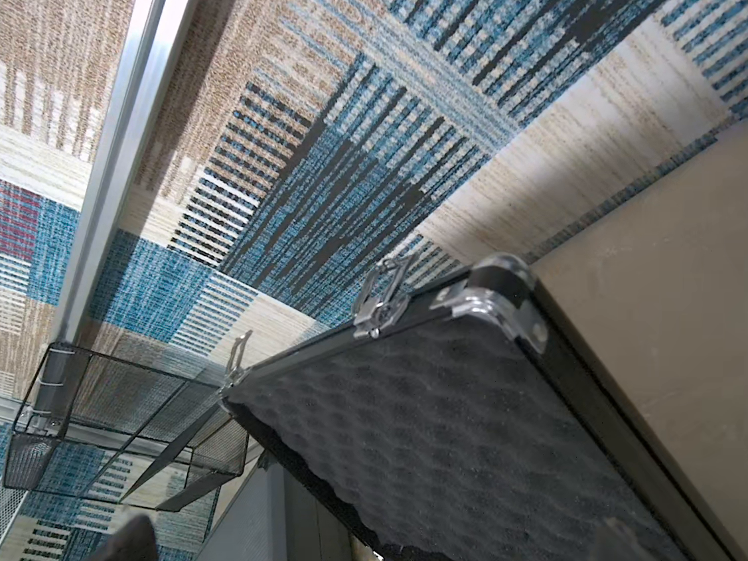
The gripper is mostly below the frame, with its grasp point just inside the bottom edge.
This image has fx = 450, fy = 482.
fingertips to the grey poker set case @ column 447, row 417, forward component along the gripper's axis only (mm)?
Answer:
79 millimetres
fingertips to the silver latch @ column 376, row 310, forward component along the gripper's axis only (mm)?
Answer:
83 millimetres
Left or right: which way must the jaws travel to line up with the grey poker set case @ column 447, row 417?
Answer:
right
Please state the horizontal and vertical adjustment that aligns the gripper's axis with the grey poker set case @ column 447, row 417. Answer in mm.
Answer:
right by 28 millimetres, then down by 40 millimetres
